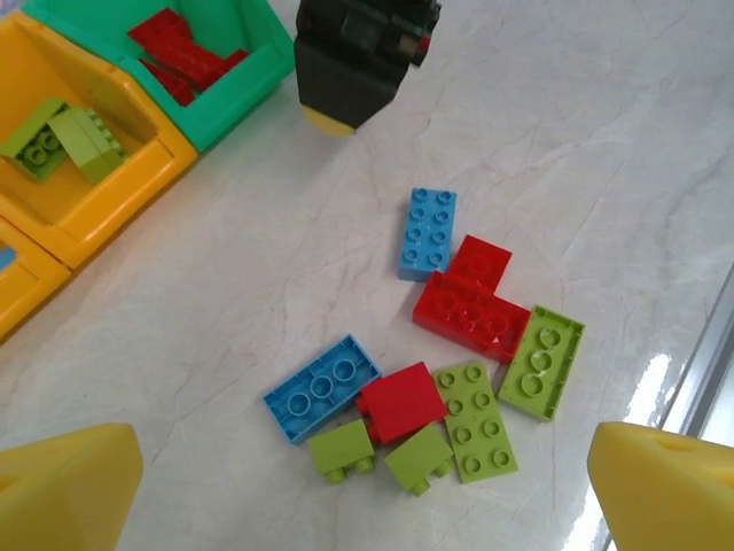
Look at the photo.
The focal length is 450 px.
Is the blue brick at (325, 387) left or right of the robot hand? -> Left
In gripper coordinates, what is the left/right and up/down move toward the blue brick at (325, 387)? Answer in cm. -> 2.1 centimeters to the left, 10.2 centimeters down
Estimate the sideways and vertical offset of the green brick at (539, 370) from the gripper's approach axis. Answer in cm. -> 10.5 centimeters to the right, 9.2 centimeters down
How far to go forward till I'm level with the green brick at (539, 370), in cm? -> 14.4 centimeters
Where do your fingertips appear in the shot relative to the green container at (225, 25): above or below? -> Below
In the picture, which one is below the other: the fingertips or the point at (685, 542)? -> The point at (685, 542)
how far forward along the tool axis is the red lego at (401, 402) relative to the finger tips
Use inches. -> 4.7 inches
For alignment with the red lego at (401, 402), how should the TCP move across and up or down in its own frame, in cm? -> 2.2 centimeters to the right, 9.4 centimeters down
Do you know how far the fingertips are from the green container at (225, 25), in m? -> 0.408 meters
